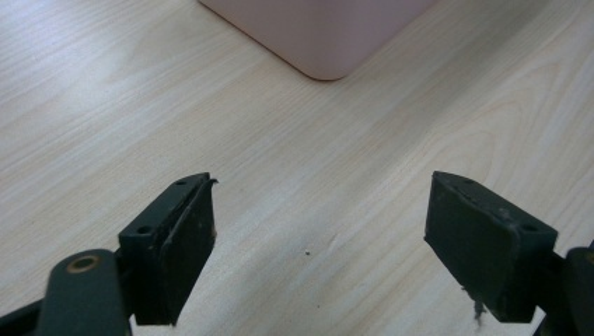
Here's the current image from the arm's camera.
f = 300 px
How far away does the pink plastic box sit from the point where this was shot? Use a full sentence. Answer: As far as I can tell, the pink plastic box is 0.152m from the camera.
